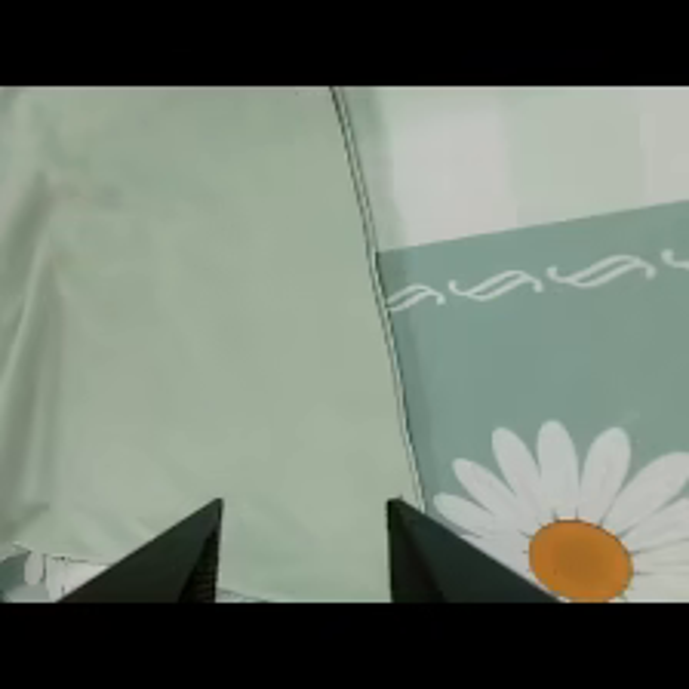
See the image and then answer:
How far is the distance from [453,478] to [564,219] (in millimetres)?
109

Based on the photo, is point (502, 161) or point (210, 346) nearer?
point (502, 161)

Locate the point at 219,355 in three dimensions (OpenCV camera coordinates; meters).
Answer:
(-0.036, -0.013, 0.324)

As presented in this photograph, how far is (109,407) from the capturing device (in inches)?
14.66

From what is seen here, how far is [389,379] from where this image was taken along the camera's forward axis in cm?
28.4

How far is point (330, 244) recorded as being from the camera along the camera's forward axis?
0.907ft

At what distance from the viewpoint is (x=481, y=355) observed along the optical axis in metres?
0.261

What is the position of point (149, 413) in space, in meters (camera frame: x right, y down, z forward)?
(-0.076, 0.015, 0.360)

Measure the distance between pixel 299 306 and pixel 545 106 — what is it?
0.387ft

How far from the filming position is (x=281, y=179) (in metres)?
0.277

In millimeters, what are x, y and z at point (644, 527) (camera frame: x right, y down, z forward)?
(124, 52, 254)

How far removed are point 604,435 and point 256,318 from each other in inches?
5.74

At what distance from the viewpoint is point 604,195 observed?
0.224 meters

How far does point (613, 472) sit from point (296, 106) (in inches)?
6.95

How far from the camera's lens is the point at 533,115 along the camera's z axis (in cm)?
22.6

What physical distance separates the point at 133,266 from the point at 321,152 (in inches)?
4.42

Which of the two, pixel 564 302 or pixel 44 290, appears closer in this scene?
pixel 564 302

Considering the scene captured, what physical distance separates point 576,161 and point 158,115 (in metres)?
0.167

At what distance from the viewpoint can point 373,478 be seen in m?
0.305

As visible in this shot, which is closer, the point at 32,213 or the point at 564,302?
the point at 564,302

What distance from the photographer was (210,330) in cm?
32.1
